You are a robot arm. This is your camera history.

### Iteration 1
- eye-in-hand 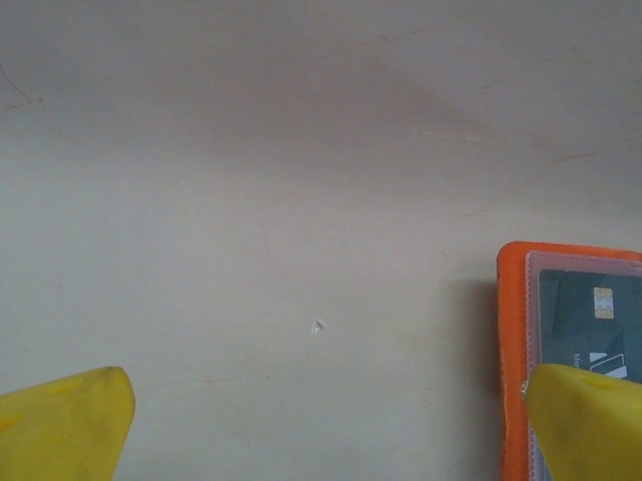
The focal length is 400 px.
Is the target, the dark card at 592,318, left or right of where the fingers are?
right

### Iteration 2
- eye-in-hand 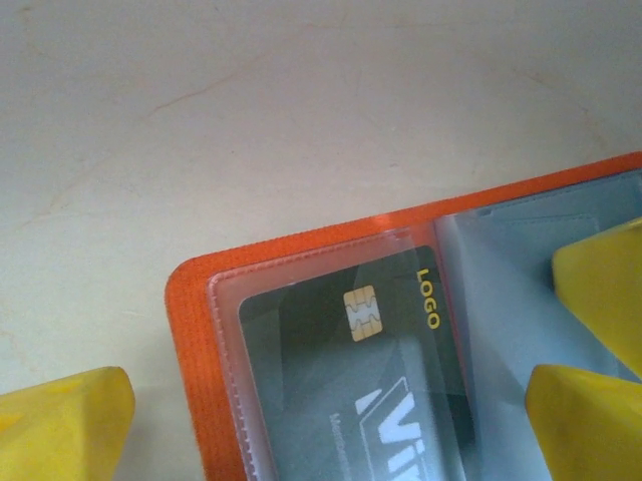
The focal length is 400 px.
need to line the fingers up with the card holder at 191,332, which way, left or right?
left

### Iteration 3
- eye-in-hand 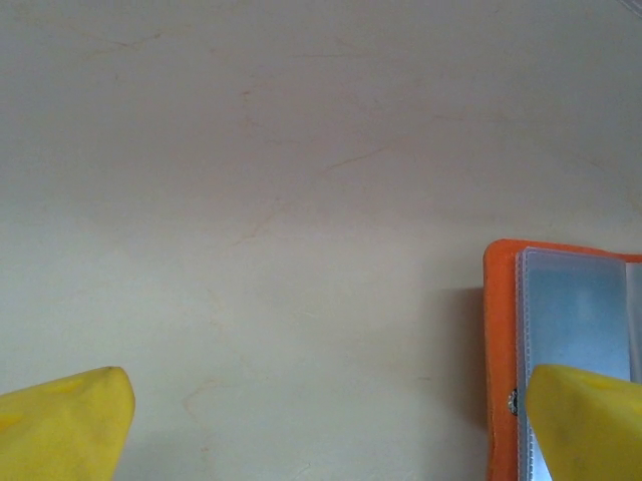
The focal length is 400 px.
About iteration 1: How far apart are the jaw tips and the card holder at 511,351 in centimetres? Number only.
8.6

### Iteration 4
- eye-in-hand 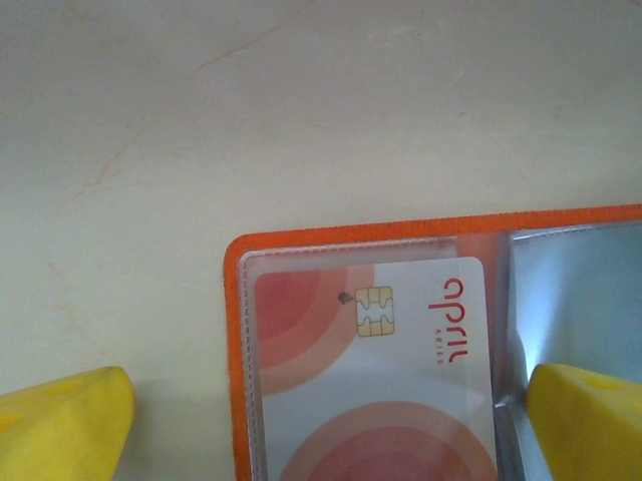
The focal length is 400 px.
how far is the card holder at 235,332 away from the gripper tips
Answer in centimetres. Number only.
2.8
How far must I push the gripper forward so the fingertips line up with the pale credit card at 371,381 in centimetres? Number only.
0.6
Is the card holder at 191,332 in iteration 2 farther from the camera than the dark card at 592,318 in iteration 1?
no
